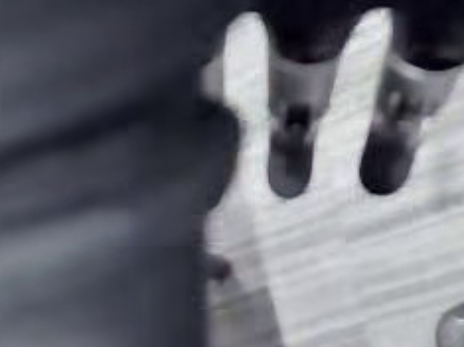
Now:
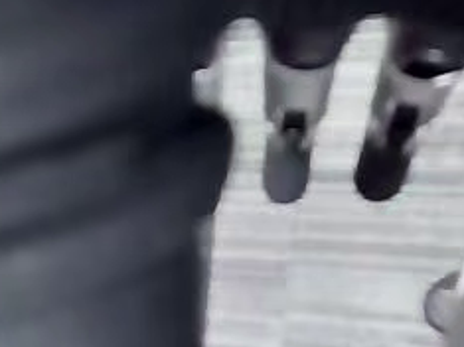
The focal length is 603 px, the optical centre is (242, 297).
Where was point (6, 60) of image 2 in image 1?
on the gripper
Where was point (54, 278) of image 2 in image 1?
on the gripper
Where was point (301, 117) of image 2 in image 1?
on the gripper
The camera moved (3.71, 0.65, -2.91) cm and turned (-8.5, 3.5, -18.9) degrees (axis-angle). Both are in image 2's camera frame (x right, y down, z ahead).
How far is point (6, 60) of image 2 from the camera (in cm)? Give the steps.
Same point in image 1: it moves with the camera, so can't triangulate
Depth ≈ 3.9 cm
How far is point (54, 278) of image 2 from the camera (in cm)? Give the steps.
Same point in image 1: it moves with the camera, so can't triangulate
Depth ≈ 4.8 cm
